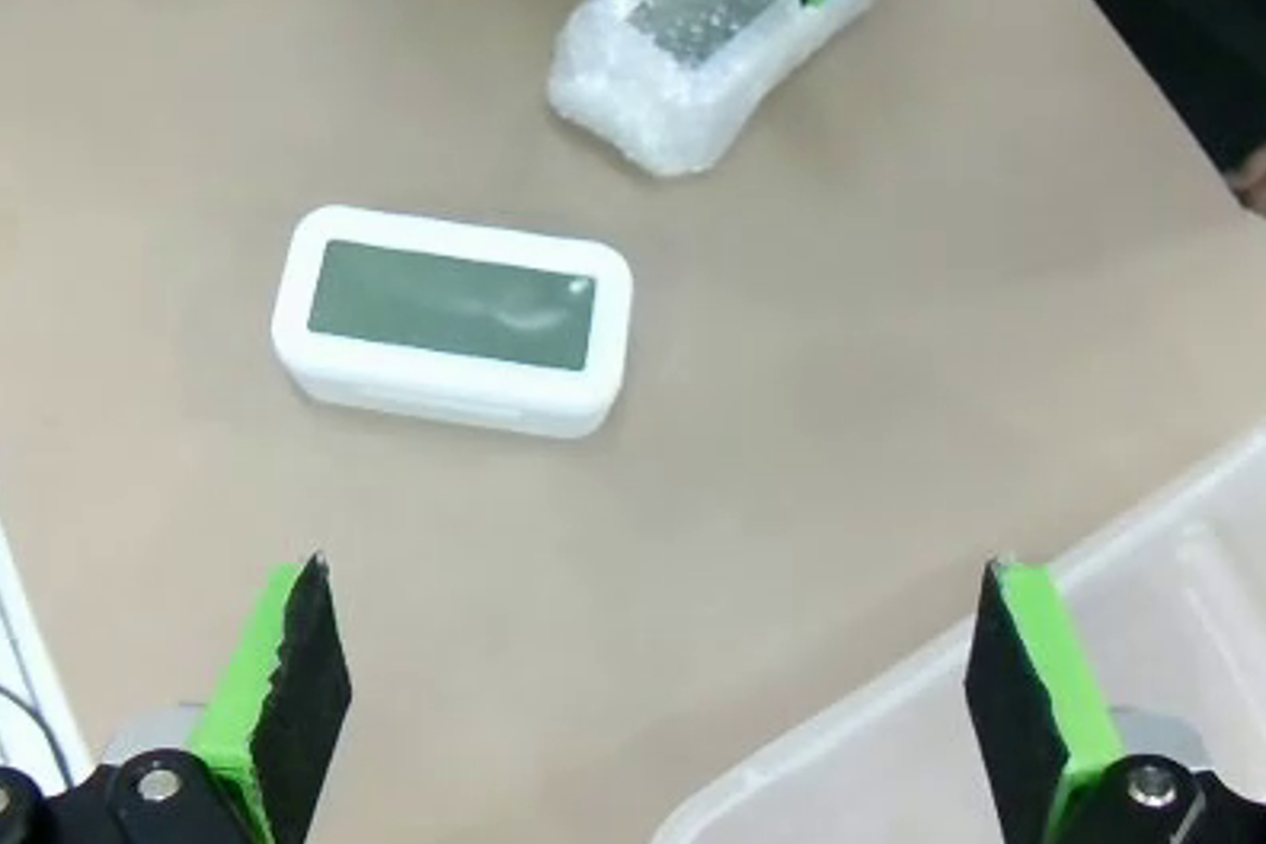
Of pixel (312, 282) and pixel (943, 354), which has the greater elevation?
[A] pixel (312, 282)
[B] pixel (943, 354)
A

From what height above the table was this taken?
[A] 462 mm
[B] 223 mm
A

